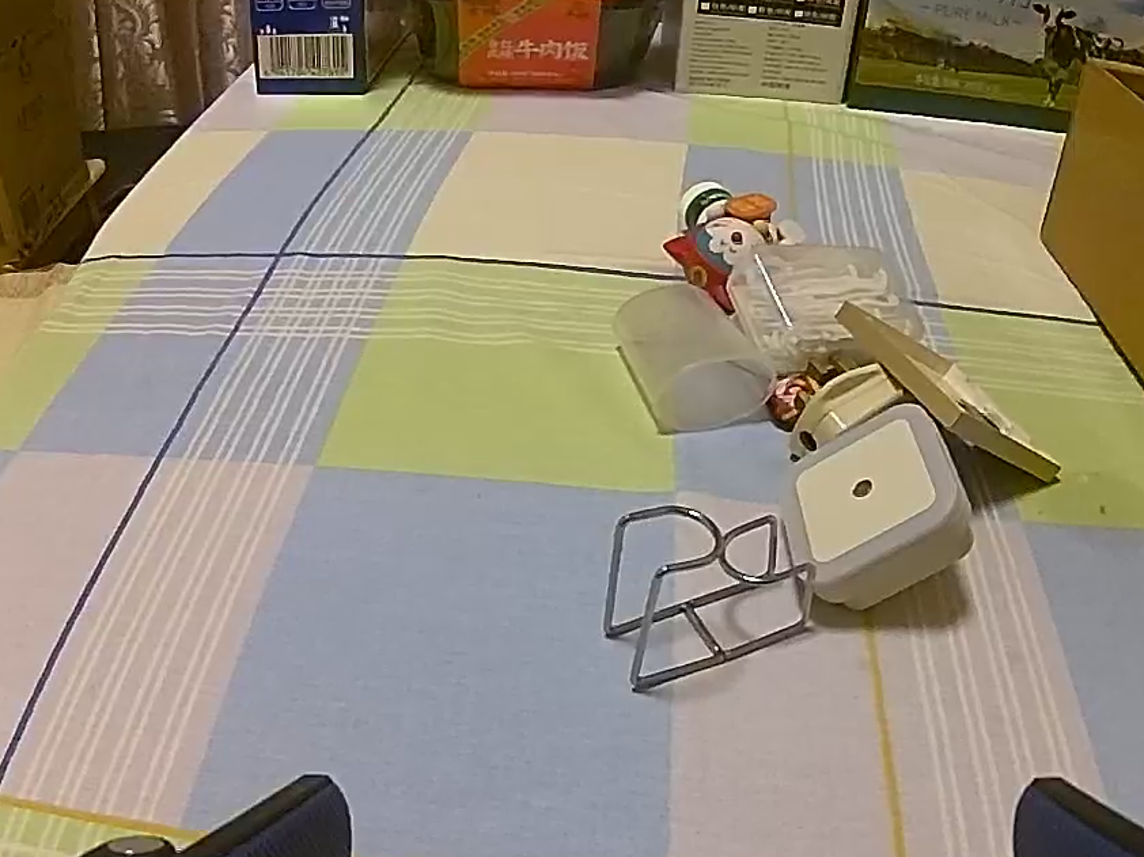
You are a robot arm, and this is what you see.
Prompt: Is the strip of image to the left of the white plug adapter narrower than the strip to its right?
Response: no

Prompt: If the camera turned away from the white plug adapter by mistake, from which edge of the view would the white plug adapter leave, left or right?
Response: right

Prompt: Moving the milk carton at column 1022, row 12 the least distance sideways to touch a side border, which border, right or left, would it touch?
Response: right

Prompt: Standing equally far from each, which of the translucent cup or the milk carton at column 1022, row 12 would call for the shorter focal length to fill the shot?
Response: the milk carton

